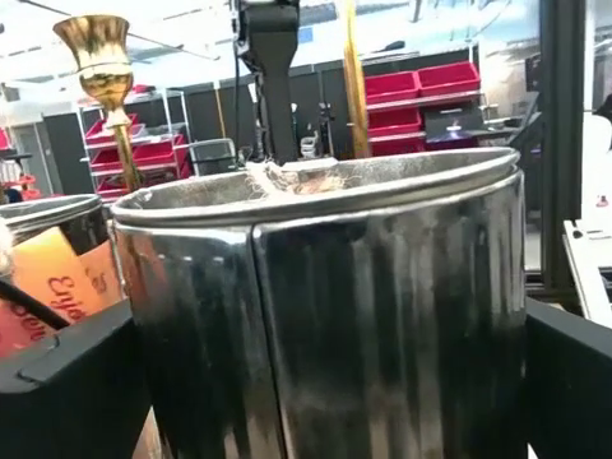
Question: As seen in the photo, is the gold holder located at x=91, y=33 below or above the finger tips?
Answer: above

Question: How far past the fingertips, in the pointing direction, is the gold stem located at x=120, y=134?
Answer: about 0.109 m

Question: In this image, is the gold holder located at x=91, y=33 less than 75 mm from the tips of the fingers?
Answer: no

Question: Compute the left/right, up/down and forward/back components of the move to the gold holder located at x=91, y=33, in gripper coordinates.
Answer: left by 0.101 m, up by 0.077 m, forward by 0.111 m

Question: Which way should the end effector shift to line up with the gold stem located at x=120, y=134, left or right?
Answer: left

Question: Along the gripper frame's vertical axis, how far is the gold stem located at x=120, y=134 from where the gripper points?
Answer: up by 0.032 m

